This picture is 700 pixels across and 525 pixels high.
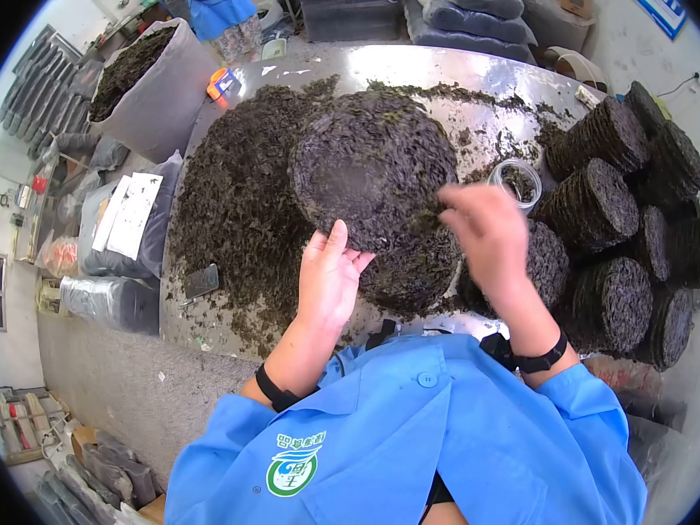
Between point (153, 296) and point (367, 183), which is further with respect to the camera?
point (153, 296)

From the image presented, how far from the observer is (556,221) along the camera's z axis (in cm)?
50.0

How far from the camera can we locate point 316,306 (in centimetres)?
27.7

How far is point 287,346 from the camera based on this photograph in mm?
283

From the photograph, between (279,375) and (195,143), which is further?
(195,143)

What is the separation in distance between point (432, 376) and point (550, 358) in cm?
14.2

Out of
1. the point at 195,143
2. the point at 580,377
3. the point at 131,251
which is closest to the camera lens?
the point at 580,377

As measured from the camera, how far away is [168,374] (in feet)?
4.743

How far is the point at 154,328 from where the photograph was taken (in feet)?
2.759

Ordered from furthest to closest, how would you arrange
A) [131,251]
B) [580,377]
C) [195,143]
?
1. [195,143]
2. [131,251]
3. [580,377]

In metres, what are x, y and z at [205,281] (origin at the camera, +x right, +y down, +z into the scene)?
(-0.440, 0.058, 0.732)

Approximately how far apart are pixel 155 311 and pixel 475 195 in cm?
113.7

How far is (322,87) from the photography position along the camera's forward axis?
79.2cm

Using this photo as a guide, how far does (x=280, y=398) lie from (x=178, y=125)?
111.1cm

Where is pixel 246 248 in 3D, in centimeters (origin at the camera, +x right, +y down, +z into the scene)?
(-28.7, -3.9, 70.9)

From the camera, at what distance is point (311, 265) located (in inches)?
11.37

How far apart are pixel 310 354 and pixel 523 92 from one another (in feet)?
3.556

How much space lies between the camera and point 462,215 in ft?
0.769

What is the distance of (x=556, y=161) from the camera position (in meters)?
0.596

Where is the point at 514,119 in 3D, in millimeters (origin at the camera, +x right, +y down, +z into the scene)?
(550, -484, 686)

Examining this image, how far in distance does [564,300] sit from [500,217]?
49.1 centimetres

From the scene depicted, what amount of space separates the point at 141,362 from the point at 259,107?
1.989 m

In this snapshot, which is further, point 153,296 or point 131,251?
point 153,296
